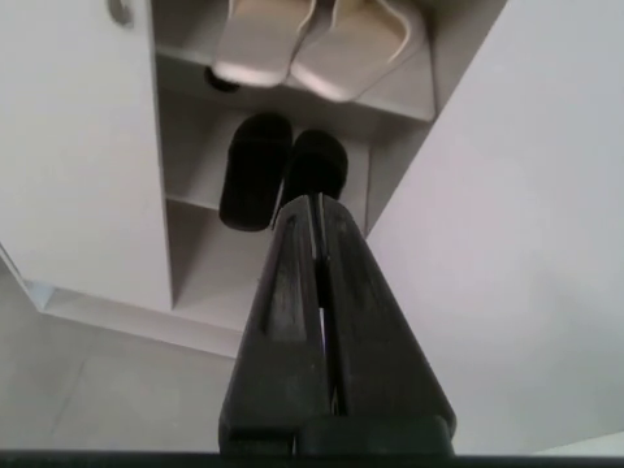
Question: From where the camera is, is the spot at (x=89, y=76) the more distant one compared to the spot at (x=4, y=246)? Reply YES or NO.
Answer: NO.

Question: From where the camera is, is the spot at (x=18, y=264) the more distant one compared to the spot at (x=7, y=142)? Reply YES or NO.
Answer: YES.

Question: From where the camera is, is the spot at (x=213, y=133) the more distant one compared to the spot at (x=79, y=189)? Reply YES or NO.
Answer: YES.

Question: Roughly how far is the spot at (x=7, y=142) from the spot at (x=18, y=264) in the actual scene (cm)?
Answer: 32.3 centimetres.

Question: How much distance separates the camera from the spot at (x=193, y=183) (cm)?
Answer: 57.7 centimetres.

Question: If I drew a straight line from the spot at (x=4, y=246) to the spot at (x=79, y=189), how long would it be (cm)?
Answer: 26.8 centimetres.

